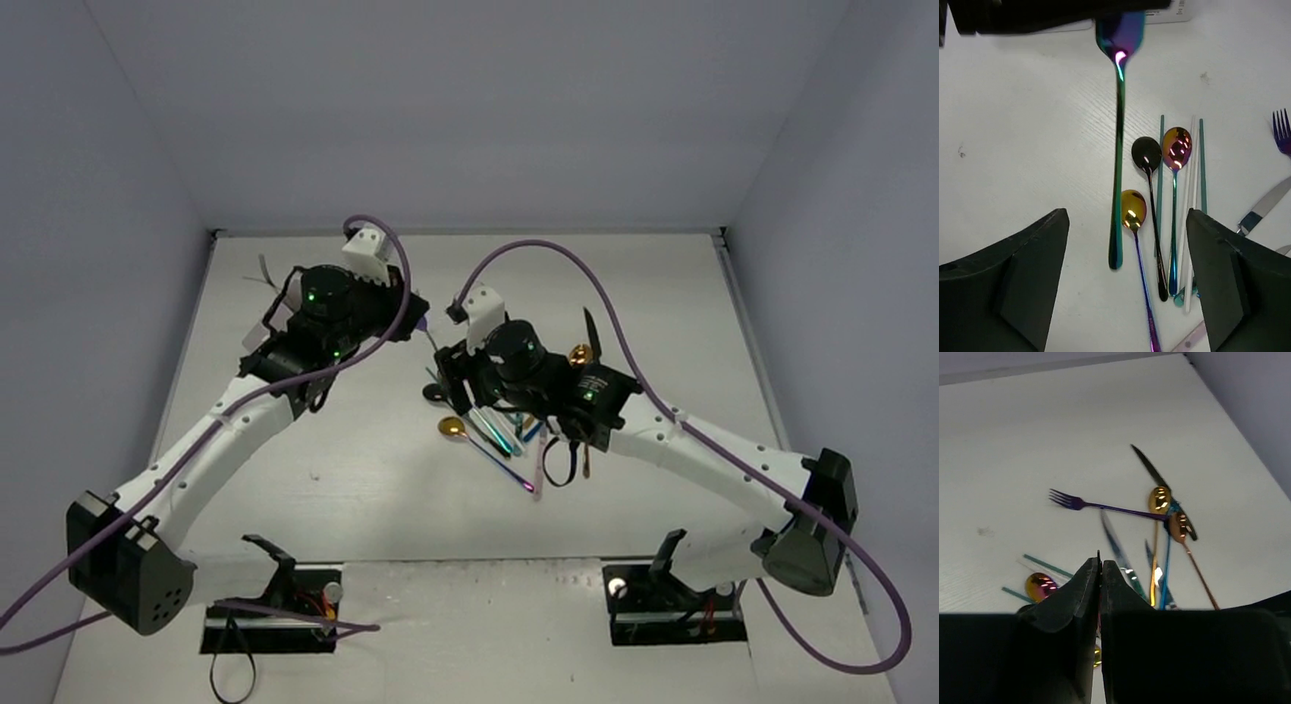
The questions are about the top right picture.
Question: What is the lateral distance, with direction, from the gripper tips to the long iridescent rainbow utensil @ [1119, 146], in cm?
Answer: Left 1.0 centimetres.

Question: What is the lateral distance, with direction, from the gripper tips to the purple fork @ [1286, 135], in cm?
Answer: Right 21.2 centimetres.

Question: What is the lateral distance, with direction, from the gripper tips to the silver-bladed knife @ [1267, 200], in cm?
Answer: Right 18.0 centimetres.

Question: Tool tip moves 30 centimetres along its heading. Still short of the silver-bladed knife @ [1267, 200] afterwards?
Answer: No.

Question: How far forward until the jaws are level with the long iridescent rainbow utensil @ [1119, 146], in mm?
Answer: Approximately 201 millimetres.

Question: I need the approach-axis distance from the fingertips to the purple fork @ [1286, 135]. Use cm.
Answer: Approximately 20.9 centimetres.

